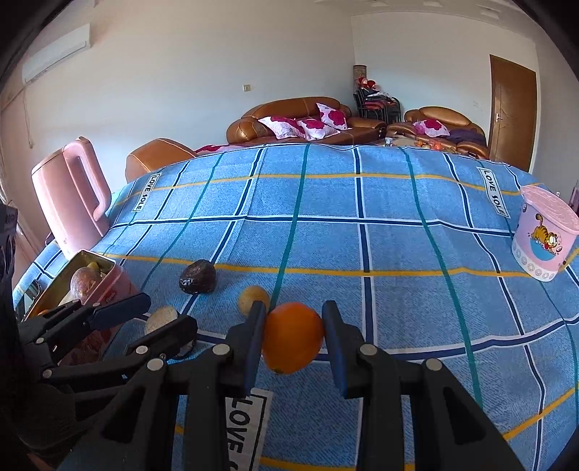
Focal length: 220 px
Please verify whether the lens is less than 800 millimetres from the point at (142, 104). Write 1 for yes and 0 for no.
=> 0
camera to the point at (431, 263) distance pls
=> 183 millimetres.
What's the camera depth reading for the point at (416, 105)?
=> 2782 millimetres.
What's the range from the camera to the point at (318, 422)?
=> 102 millimetres.
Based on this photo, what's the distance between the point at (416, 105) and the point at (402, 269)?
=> 4133 millimetres.
